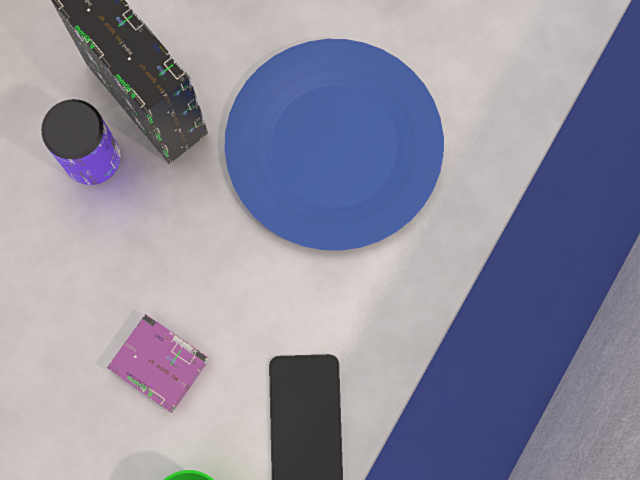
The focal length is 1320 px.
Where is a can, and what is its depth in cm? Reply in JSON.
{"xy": [81, 141], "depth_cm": 138.4}
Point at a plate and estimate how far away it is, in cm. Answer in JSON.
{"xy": [334, 144], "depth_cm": 150.3}
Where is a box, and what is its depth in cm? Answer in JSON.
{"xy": [136, 72], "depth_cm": 131.2}
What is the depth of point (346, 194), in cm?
149.2
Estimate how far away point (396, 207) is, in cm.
148.0
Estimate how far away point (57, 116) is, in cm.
138.9
